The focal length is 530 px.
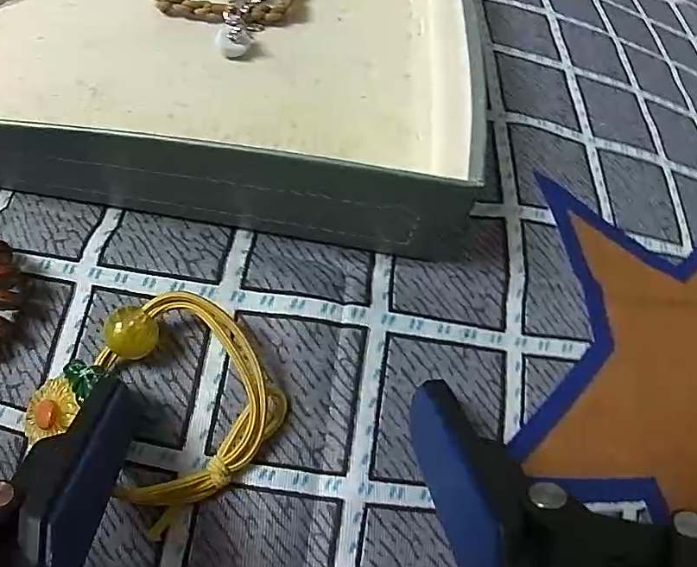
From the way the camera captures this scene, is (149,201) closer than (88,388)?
No

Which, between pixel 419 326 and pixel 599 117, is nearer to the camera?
pixel 419 326

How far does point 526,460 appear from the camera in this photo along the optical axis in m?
0.127

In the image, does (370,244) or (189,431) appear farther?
(370,244)

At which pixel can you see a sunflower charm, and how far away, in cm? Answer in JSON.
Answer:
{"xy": [52, 415], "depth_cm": 10.6}

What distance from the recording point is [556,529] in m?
0.068

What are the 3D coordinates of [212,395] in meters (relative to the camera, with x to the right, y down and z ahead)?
(-0.032, 0.027, 0.123)

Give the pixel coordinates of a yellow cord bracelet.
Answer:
[250,385]

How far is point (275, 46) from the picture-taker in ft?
0.589

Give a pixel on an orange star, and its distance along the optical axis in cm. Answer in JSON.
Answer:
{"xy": [674, 367], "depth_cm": 14.6}

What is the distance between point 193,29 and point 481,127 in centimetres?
11.7

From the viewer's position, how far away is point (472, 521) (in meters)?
0.076

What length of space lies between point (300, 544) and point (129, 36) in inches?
7.08

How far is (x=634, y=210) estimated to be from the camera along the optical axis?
0.569 ft

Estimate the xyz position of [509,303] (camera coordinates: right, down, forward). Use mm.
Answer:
(46, 6, 147)

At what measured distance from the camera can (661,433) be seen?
0.136m

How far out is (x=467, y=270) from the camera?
149mm

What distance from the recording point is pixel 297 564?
4.26 inches

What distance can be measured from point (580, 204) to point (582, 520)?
12.4cm

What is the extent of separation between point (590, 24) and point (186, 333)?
243mm
